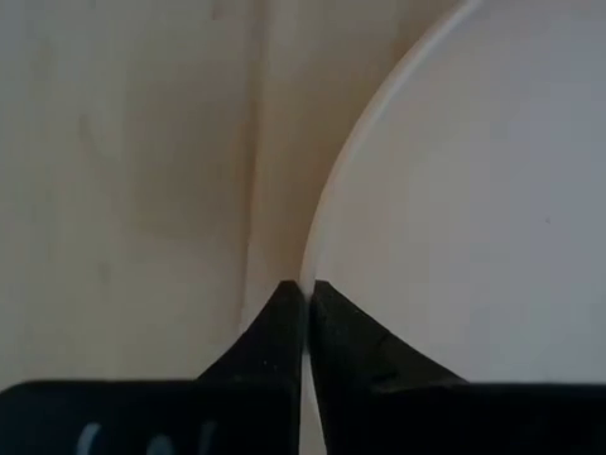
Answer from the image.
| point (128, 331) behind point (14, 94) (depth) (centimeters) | 3.2 |
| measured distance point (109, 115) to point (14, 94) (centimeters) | 2.7 |
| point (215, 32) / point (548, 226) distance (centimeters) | 12.6 |
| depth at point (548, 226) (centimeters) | 14.3 |
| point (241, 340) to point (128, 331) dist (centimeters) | 9.5 |
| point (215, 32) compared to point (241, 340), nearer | point (241, 340) |
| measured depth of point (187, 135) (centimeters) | 13.3 |
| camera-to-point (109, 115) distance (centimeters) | 12.4 |
